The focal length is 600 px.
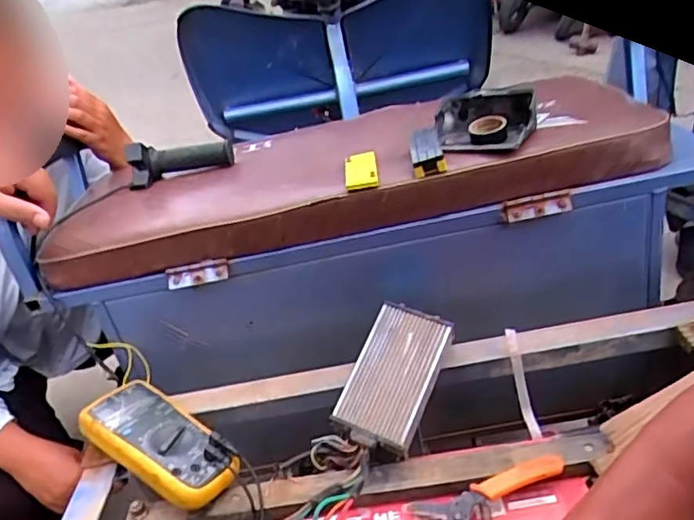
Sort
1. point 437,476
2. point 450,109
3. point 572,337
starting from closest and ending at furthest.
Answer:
point 437,476 < point 572,337 < point 450,109

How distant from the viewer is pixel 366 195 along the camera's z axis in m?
0.68

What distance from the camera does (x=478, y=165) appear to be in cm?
66.4

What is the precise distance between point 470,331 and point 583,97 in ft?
1.18

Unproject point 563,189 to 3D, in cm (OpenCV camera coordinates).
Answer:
(24.4, -7.9, 67.4)

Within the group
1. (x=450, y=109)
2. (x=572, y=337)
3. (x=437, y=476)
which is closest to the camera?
(x=437, y=476)

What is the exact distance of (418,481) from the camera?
59.7 centimetres

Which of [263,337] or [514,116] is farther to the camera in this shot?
[263,337]

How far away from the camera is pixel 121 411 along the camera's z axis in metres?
0.65

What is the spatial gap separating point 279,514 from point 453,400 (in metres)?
0.33

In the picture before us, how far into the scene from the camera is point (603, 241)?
2.358 feet

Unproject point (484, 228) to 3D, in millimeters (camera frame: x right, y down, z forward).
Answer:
(160, -37, 695)

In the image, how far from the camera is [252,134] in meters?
1.36

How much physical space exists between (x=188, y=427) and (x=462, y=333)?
1.197 ft

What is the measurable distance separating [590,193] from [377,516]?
1.371 feet

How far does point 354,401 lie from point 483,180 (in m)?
0.28

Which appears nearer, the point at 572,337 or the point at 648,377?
the point at 572,337

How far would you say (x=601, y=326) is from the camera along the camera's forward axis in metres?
0.68

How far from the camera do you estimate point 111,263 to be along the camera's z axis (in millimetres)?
697

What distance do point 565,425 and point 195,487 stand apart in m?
0.52

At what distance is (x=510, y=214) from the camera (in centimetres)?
68.1

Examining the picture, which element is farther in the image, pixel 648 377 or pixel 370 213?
pixel 648 377

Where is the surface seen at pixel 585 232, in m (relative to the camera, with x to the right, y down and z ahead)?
(0.282, -0.033, 0.707)
